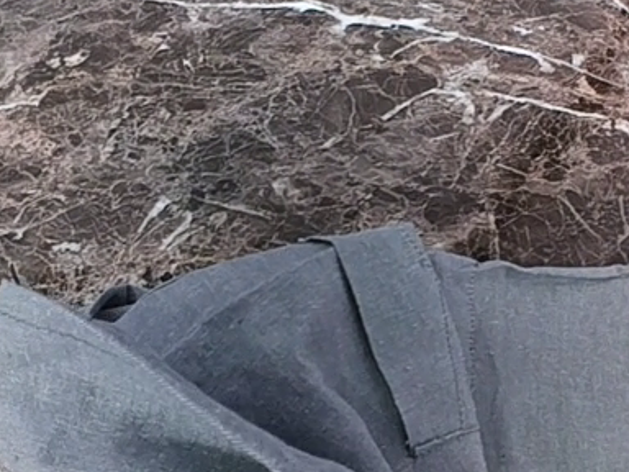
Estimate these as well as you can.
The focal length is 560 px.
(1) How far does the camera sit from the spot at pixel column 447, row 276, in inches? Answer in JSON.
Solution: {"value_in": 10.3}
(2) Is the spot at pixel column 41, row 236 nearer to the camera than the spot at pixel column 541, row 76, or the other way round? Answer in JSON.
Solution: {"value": "spot at pixel column 41, row 236"}
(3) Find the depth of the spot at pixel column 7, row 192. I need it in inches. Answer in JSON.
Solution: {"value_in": 11.0}
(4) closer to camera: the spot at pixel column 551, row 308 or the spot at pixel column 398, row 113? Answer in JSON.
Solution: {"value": "spot at pixel column 551, row 308"}
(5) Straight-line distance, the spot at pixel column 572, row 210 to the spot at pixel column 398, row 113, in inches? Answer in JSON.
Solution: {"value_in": 4.3}
